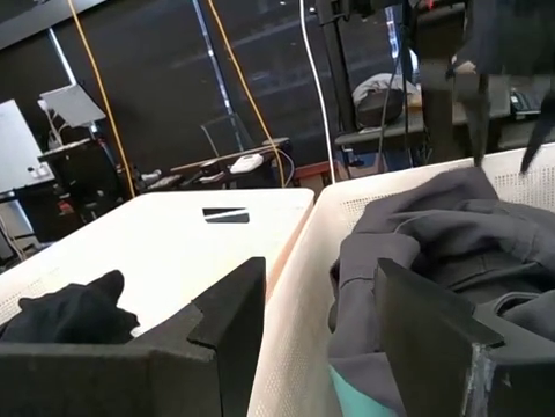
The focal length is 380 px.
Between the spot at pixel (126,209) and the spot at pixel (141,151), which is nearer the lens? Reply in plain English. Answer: Weighing the spot at pixel (141,151) against the spot at pixel (126,209) for camera distance, the nearer is the spot at pixel (126,209).
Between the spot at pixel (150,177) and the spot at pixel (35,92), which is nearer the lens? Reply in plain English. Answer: Weighing the spot at pixel (35,92) against the spot at pixel (150,177) for camera distance, the nearer is the spot at pixel (150,177).
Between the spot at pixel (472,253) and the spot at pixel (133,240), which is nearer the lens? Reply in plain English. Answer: Weighing the spot at pixel (133,240) against the spot at pixel (472,253) for camera distance, the nearer is the spot at pixel (472,253).
